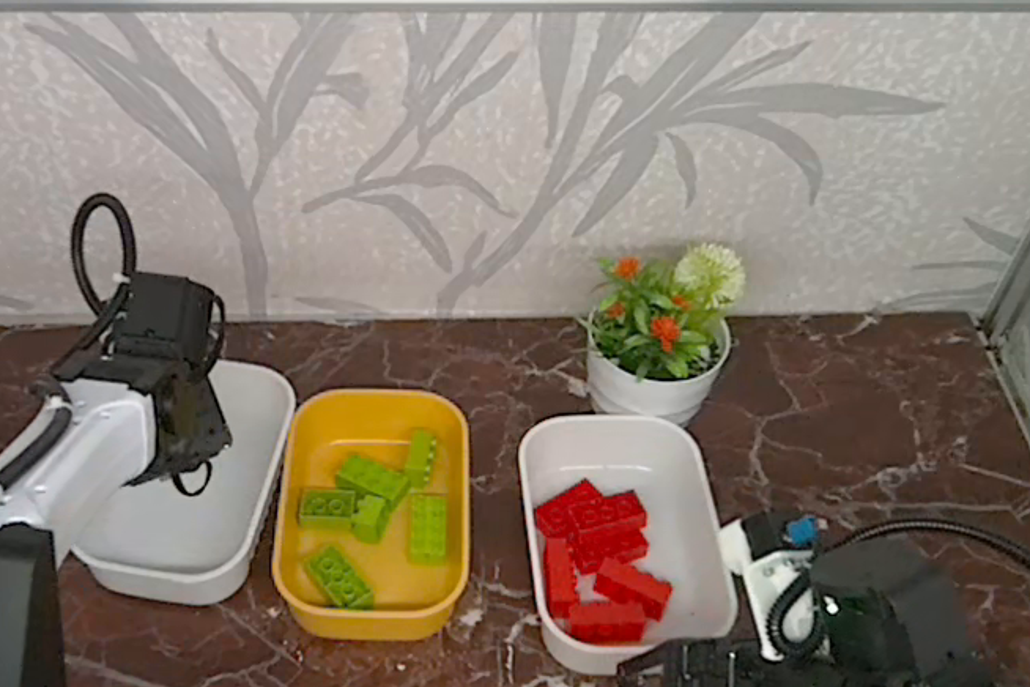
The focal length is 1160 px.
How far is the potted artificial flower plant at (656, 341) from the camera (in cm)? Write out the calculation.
Endpoints: (639, 417), (672, 265)
True size ≈ 14.3 cm
Apparent size = √((672 − 639)² + (417 − 265)²) = 156 px
Depth = focal length × true size ÷ apparent size = 1160 × 14.3 ÷ 156 = 106.3 cm
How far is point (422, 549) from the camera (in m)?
1.03
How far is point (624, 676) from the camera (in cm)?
74.7
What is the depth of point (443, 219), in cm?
117.9
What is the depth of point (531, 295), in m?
1.25
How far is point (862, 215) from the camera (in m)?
1.18
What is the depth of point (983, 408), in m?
1.16
